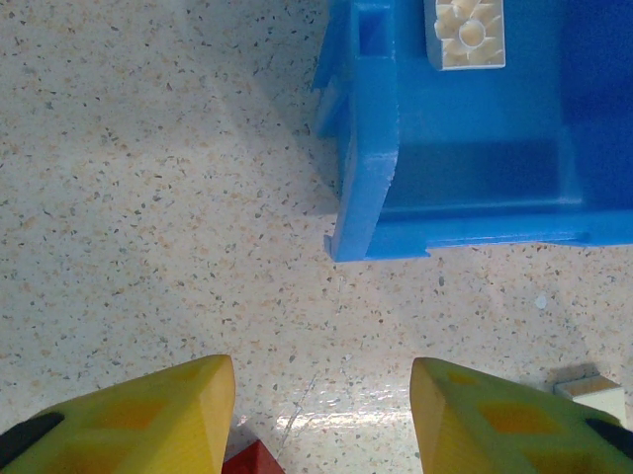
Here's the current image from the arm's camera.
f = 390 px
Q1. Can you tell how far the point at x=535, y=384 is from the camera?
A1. about 23.0 centimeters

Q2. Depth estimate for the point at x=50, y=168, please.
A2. about 19.5 centimeters

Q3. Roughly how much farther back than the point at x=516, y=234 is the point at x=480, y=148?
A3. about 4.9 centimeters

